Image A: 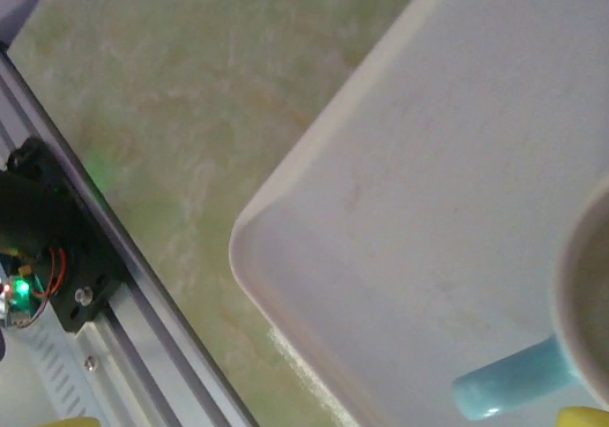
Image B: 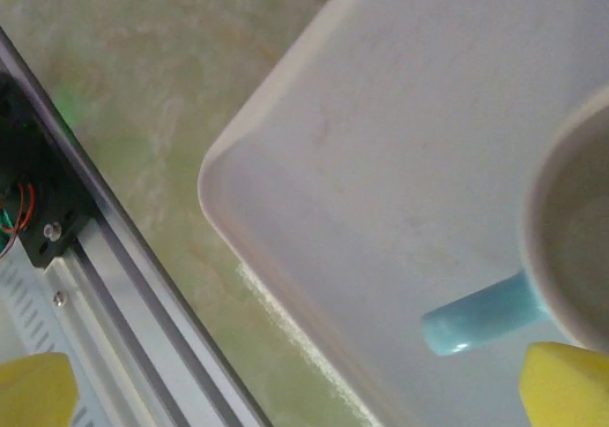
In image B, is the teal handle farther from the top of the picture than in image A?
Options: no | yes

no

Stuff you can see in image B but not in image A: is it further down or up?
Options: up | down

down

